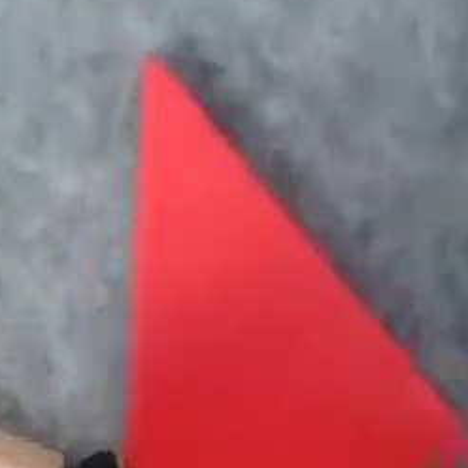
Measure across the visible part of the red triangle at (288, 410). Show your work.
Actual size ~ 4.5 cm
Endpoints: (126, 405), (456, 416)
Size in the image = sqrt((456 - 126)**2 + (416 - 405)**2) = 330 px
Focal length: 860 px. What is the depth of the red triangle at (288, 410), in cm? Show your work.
Depth = focal length * actual size / size in the image = 860 * 4.5 / 330 = 11.7 cm
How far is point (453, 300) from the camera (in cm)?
12.2
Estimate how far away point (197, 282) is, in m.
0.113
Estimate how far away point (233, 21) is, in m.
0.111
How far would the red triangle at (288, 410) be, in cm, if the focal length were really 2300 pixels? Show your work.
Depth = focal length * actual size / size in the image = 2300 * 4.5 / 330 = 31.4 cm
